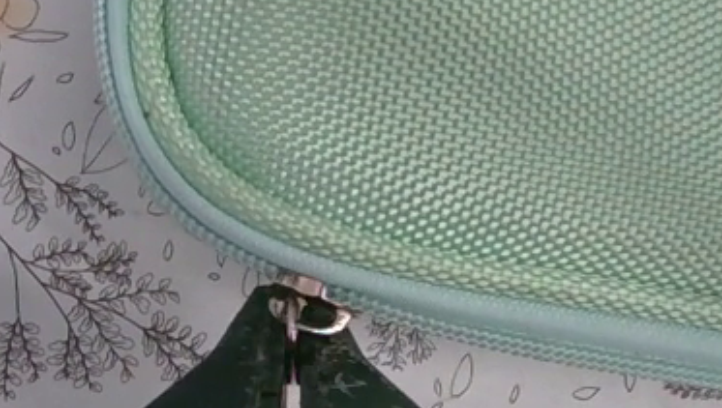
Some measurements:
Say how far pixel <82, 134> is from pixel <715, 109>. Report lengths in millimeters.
138
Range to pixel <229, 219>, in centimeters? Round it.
13
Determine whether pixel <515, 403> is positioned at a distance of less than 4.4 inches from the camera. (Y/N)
N
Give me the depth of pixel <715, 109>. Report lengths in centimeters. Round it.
15
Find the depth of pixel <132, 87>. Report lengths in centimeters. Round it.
13
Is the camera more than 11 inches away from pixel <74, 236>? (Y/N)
N
